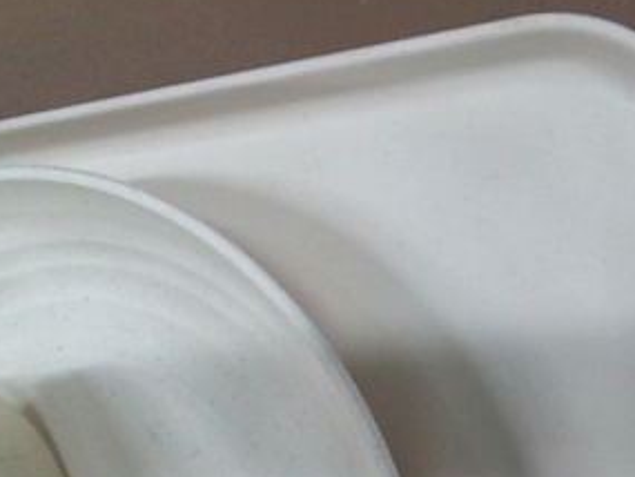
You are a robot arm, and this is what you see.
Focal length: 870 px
Point to the tray.
(607, 326)
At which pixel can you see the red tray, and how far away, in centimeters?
There isn't a red tray in this view.
I want to know how far pixel (413, 357) is from the camera.
17.5 cm
